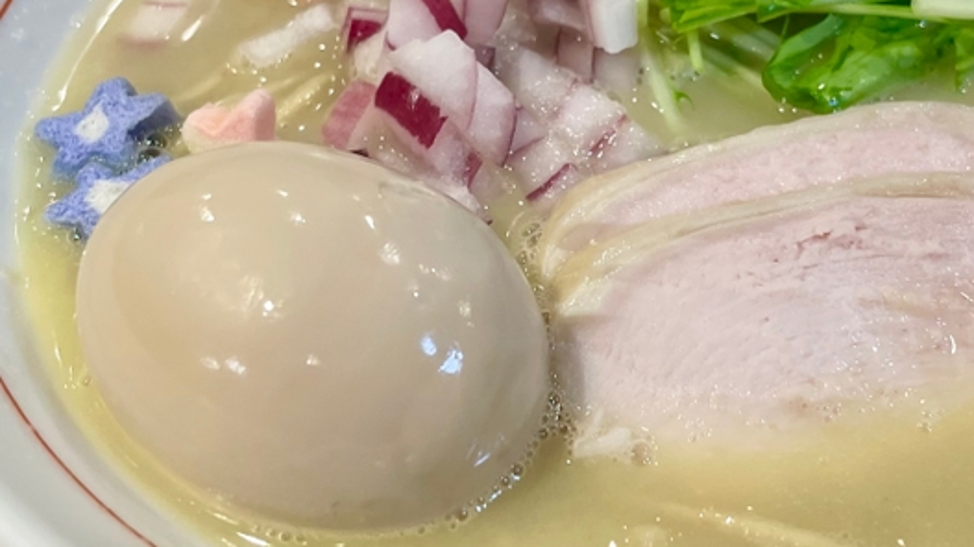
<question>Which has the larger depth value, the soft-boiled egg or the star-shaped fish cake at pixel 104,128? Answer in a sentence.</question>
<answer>The more distant is the star-shaped fish cake.</answer>
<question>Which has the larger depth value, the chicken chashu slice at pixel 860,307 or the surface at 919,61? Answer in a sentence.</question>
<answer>The more distant is the surface at 919,61.</answer>
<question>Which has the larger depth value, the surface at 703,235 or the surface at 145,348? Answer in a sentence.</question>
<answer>The more distant is the surface at 703,235.</answer>
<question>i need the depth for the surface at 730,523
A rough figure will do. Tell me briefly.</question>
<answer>Maybe 194 millimetres.</answer>
